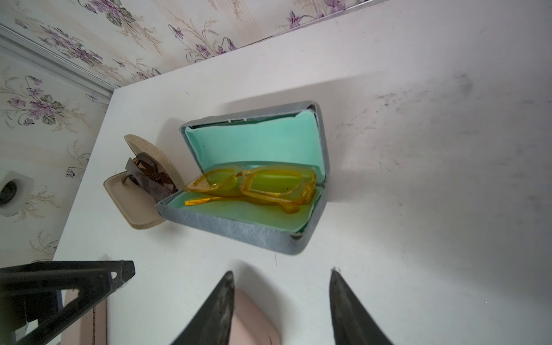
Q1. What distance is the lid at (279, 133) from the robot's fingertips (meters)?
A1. Approximately 0.108 meters

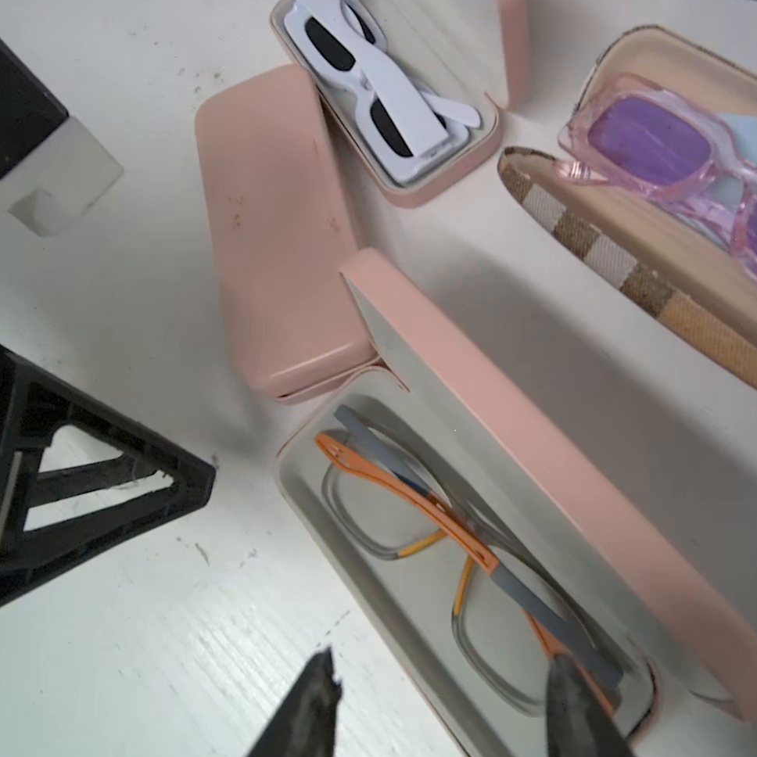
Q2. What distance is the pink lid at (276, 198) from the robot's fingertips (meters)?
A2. Approximately 0.221 meters

